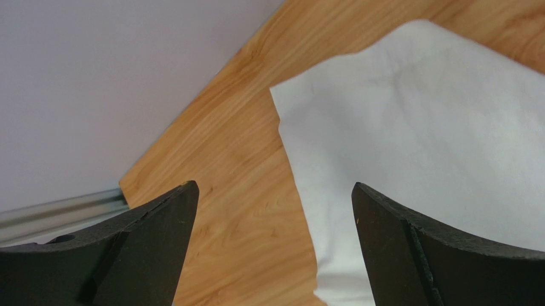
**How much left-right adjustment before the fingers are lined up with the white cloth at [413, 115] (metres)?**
0.099 metres to the right

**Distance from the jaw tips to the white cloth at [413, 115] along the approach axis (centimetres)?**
6.9 centimetres

